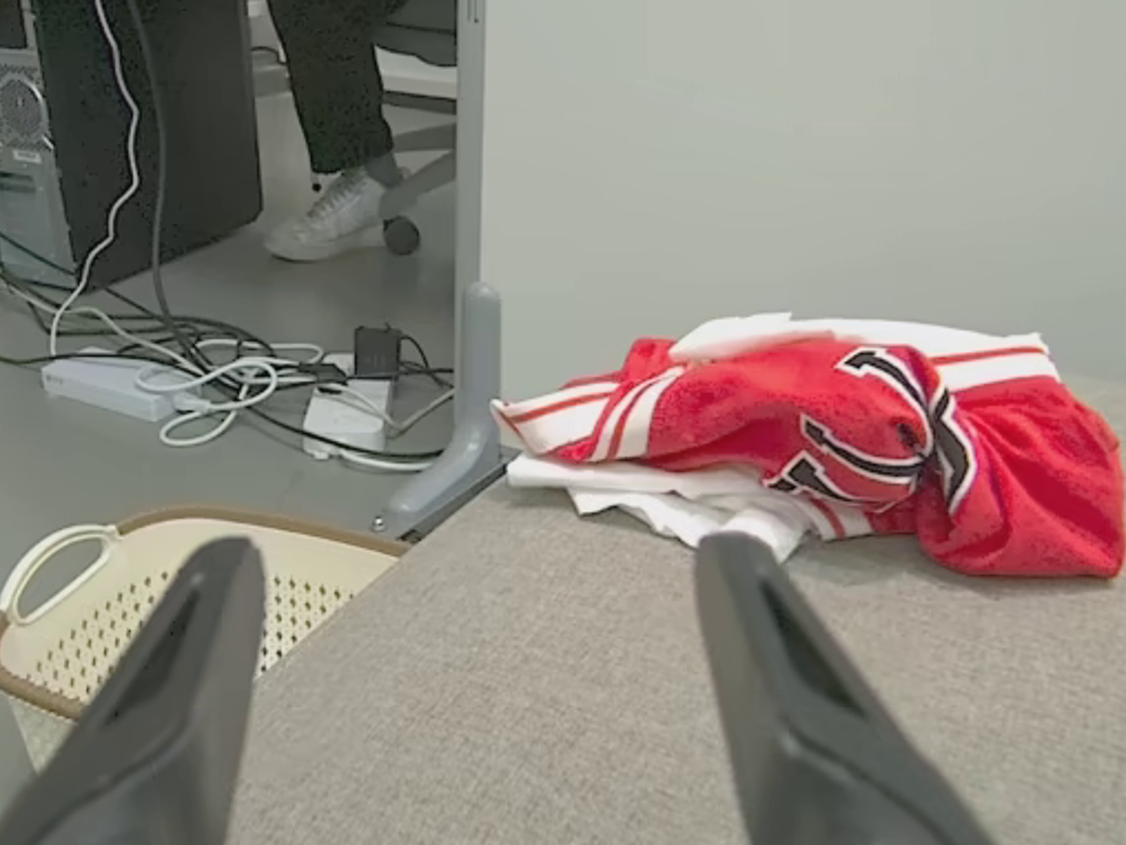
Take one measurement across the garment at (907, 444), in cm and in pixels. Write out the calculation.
Physical size ≈ 20.4 cm
Opposite edges: (527, 400), (1120, 469)
Size in pixels = √((1120 − 527)² + (469 − 400)²) = 597 px
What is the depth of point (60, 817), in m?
0.07
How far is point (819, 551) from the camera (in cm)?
37.6
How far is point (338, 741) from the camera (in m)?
0.31
